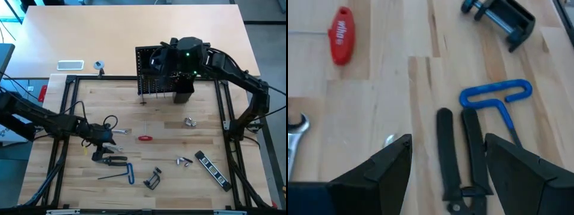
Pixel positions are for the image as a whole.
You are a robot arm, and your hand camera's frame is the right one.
- how far should the hand go to the side and up or down to be in front of the black clamp at (503, 16)
(Unit: cm) Digits only. Positive means right and down.
= (8.9, -8.5)
- how far should the hand go to the side and up or down to be in front of the red-handled screwdriver at (340, 43)
(Unit: cm) Digits only. Use signs: + is right and down.
= (-11.1, -5.1)
- how far should the hand go to the side and up or down to be in front of the silver wrench at (290, 146)
(Unit: cm) Digits only. Count right and down as positive.
= (-13.8, 3.4)
- what is distance of the silver wrench at (290, 146) to the camera
(Unit: cm) Digits only.
= 17.1
- The blue-handled hex key at (496, 99) is on the left or the right of the end effector?
= right
- would 14 centimetres of forward travel leave the gripper short of the black clamp at (503, 16)
(Y/N)
= Y
